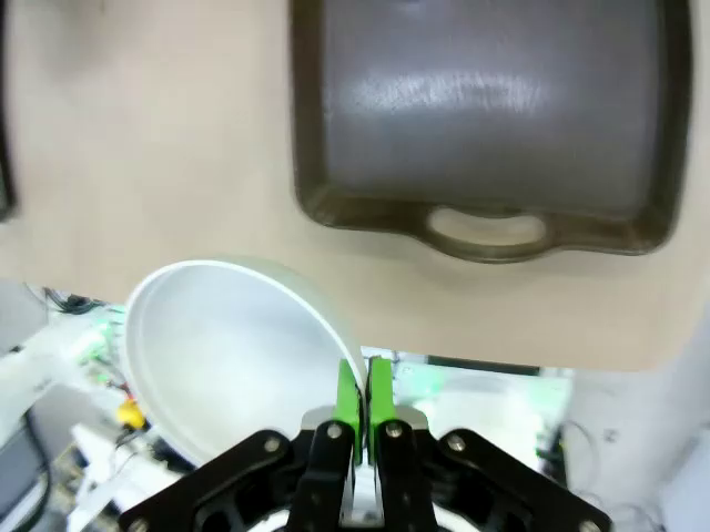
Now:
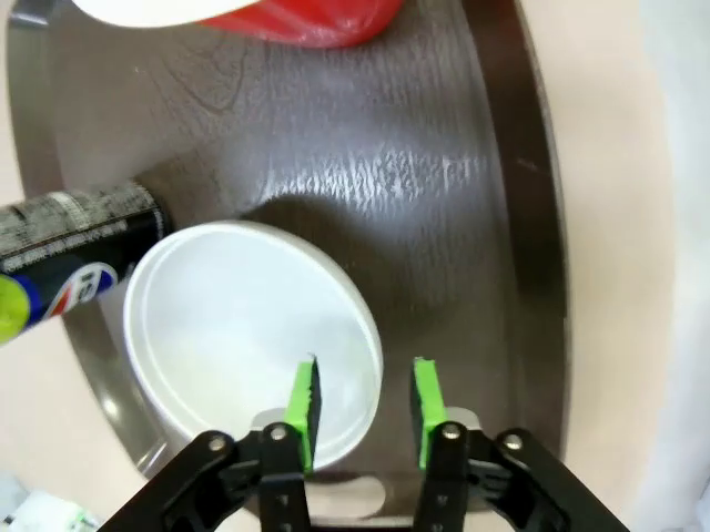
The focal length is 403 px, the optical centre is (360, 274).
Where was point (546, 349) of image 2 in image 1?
[672, 121]
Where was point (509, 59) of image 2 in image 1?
out of view
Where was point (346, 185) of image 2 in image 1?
out of view
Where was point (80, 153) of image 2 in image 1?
out of view
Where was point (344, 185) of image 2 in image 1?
out of view
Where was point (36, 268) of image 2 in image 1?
out of view
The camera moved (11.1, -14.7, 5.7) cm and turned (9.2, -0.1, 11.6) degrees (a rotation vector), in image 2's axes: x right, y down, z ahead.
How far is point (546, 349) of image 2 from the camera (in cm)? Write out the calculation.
Same point in image 1: (672, 121)
Lens distortion: too large to triangulate
Estimated depth ~ 16.4 cm
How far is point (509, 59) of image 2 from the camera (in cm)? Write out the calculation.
Same point in image 1: out of view, so can't triangulate
Estimated depth ~ 13.3 cm
